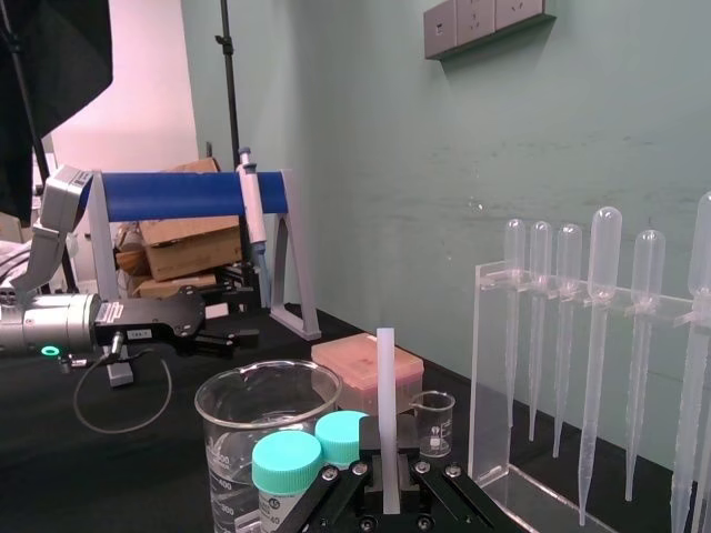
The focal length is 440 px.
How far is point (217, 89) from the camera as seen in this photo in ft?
7.124

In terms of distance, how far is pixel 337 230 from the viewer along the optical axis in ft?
4.328

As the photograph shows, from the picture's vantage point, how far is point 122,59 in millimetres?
2355

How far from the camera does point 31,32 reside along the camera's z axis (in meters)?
1.075

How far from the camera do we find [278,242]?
2.524 ft

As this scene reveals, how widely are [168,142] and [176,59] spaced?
1.556 feet

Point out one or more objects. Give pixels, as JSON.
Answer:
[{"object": "rod", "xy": [386, 414]}]

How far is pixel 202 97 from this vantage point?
2406 mm

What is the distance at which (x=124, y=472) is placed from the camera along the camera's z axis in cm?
38.7

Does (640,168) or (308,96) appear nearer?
(640,168)

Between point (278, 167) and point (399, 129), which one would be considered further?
point (278, 167)

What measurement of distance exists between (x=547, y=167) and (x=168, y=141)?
2399mm

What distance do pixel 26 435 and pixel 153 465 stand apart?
173 millimetres

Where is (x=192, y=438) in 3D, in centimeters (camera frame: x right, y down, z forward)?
(-16.8, 16.5, 43.6)

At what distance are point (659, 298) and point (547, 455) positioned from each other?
0.736ft

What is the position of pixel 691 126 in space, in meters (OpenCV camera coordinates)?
(0.411, -0.183, 0.538)

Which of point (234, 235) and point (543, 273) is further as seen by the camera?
point (234, 235)

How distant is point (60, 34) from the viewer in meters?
1.099
